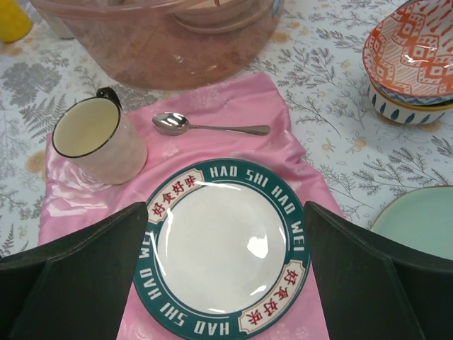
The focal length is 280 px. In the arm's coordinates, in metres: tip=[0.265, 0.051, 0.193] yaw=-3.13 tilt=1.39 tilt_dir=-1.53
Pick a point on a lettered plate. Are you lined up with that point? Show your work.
Lettered plate: pixel (222, 270)
Where the gripper would land, going straight down: (251, 269)
Error right in the picture ≈ -0.032 m
Error up in the picture ≈ -0.001 m
Picture right, in the arm's axes = (cos(yaw), sin(yaw)) = (cos(-3.13), sin(-3.13)) = (-1.000, -0.012)
Picture up, in the arm's axes = (-sin(yaw), cos(yaw)) = (0.012, -1.000)
Move = error right × picture right + error up × picture up = -0.032 × (-1.000, -0.012) + (-0.001) × (0.012, -1.000) = (0.032, 0.001) m
Target = tip + move = (0.265, 0.051) + (0.032, 0.001) = (0.297, 0.052) m
Distance to move = √(0.032² + 0.001²) = 0.032 m
Lined up (within 0.02 m)? 0.032 ≥ 0.02, so no
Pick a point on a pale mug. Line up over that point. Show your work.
Pale mug: pixel (95, 136)
Where the gripper would land, going straight down: (251, 269)
Error right in the picture ≈ -0.183 m
Error up in the picture ≈ 0.154 m
Picture right, in the arm's axes = (cos(yaw), sin(yaw)) = (cos(-3.13), sin(-3.13)) = (-1.000, -0.012)
Picture up, in the arm's axes = (-sin(yaw), cos(yaw)) = (0.012, -1.000)
Move = error right × picture right + error up × picture up = -0.183 × (-1.000, -0.012) + 0.154 × (0.012, -1.000) = (0.185, -0.152) m
Target = tip + move = (0.265, 0.051) + (0.185, -0.152) = (0.450, -0.101) m
Distance to move = √(0.185² + (-0.152)²) = 0.239 m
Lined up already (within 0.02 m)? 0.239 ≥ 0.02, so no
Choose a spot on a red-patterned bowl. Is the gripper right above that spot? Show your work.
Red-patterned bowl: pixel (408, 49)
Where the gripper would land, going straight down: (251, 269)
Error right in the picture ≈ 0.193 m
Error up in the picture ≈ 0.216 m
Picture right, in the arm's axes = (cos(yaw), sin(yaw)) = (cos(-3.13), sin(-3.13)) = (-1.000, -0.012)
Picture up, in the arm's axes = (-sin(yaw), cos(yaw)) = (0.012, -1.000)
Move = error right × picture right + error up × picture up = 0.193 × (-1.000, -0.012) + 0.216 × (0.012, -1.000) = (-0.190, -0.218) m
Target = tip + move = (0.265, 0.051) + (-0.190, -0.218) = (0.075, -0.167) m
Distance to move = √((-0.190)² + (-0.218)²) = 0.289 m
Lined up (within 0.02 m)? 0.289 ≥ 0.02, so no
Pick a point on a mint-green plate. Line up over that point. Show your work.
Mint-green plate: pixel (417, 221)
Where the gripper would land, going straight down: (251, 269)
Error right in the picture ≈ 0.175 m
Error up in the picture ≈ 0.041 m
Picture right, in the arm's axes = (cos(yaw), sin(yaw)) = (cos(-3.13), sin(-3.13)) = (-1.000, -0.012)
Picture up, in the arm's axes = (-sin(yaw), cos(yaw)) = (0.012, -1.000)
Move = error right × picture right + error up × picture up = 0.175 × (-1.000, -0.012) + 0.041 × (0.012, -1.000) = (-0.175, -0.043) m
Target = tip + move = (0.265, 0.051) + (-0.175, -0.043) = (0.090, 0.008) m
Distance to move = √((-0.175)² + (-0.043)²) = 0.180 m
Lined up already (within 0.02 m)? 0.180 ≥ 0.02, so no
